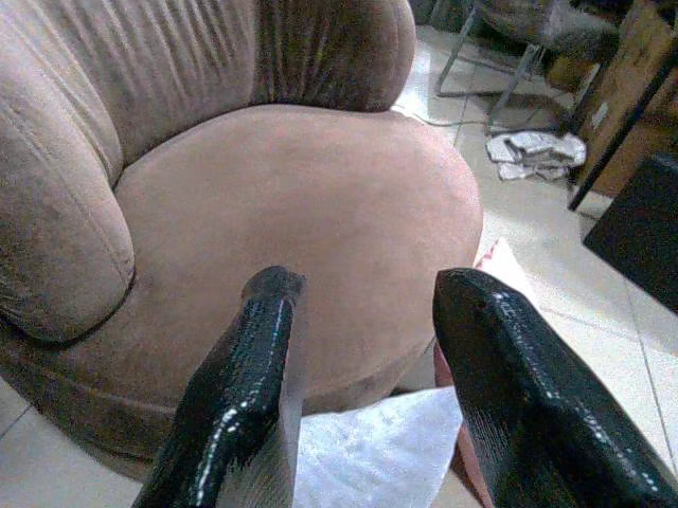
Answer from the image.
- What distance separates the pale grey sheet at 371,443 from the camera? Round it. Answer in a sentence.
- The camera is 39 centimetres from the pale grey sheet at 371,443.
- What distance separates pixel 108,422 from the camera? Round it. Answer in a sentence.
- The camera is 45 centimetres from pixel 108,422.
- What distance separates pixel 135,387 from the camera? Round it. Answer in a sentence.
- The camera is 42 centimetres from pixel 135,387.
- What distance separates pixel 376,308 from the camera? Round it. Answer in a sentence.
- The camera is 49 centimetres from pixel 376,308.
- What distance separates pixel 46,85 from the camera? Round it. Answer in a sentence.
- The camera is 41 centimetres from pixel 46,85.
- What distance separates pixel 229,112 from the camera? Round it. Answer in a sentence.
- The camera is 80 centimetres from pixel 229,112.
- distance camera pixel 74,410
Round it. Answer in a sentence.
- The camera is 45 centimetres from pixel 74,410.
